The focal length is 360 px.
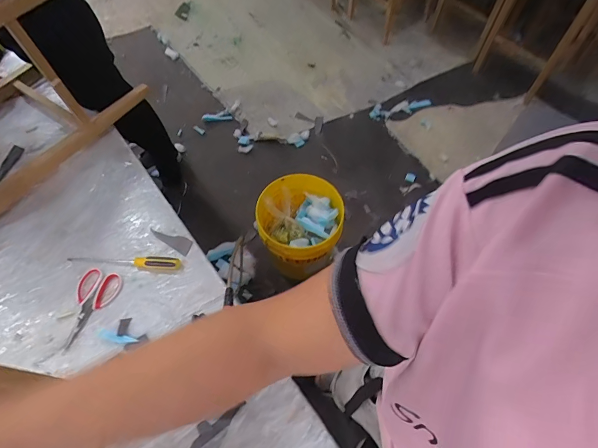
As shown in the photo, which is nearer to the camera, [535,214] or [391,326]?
[535,214]

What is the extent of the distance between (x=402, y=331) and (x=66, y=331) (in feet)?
2.844

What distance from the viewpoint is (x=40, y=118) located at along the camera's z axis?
1.151 meters

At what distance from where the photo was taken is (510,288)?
0.171 m

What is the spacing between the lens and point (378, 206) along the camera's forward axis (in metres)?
1.708

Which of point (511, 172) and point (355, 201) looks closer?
point (511, 172)

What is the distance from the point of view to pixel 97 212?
97.4 centimetres

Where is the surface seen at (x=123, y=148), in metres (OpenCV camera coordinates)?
(-0.537, -0.231, 1.100)

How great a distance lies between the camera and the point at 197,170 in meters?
1.812

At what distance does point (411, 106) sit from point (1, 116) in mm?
1845

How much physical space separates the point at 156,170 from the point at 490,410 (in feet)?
5.244

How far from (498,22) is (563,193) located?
7.860 ft

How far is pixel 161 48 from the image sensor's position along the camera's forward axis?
2.224 m

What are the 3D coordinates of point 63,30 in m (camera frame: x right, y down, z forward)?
(-0.692, -0.569, 1.055)

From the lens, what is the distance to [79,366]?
79.1 cm

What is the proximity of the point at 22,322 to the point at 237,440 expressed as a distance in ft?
1.884

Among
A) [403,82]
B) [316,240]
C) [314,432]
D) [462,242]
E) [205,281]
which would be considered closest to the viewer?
[462,242]

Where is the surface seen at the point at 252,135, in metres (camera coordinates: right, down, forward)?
(-0.242, -0.462, 1.866)

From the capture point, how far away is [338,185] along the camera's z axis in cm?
185.2

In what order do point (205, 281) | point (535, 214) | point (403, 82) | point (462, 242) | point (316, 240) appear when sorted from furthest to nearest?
1. point (403, 82)
2. point (316, 240)
3. point (205, 281)
4. point (462, 242)
5. point (535, 214)

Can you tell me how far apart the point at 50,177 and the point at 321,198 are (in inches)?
34.65

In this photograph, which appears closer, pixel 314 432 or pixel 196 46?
pixel 314 432

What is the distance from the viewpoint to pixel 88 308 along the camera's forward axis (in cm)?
85.0
